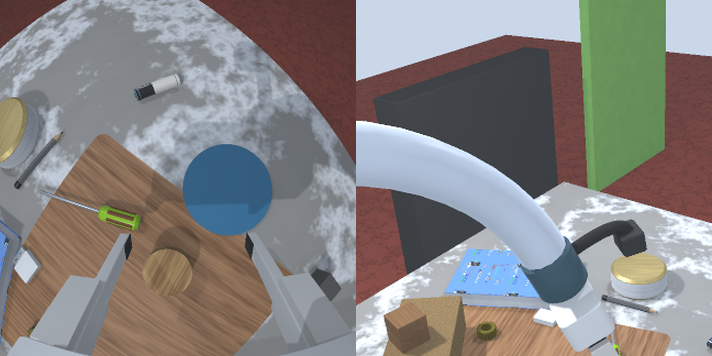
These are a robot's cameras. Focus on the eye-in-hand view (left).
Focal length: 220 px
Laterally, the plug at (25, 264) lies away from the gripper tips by 18.0 cm to the left.
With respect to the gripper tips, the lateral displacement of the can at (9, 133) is 19.6 cm to the left.
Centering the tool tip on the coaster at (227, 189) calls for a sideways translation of 3.8 cm to the right.
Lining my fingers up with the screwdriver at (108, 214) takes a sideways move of 7.3 cm to the left.
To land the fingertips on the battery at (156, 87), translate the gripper 3.2 cm to the left, 12.8 cm up and 8.6 cm forward.
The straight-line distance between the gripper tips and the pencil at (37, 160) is 18.8 cm.
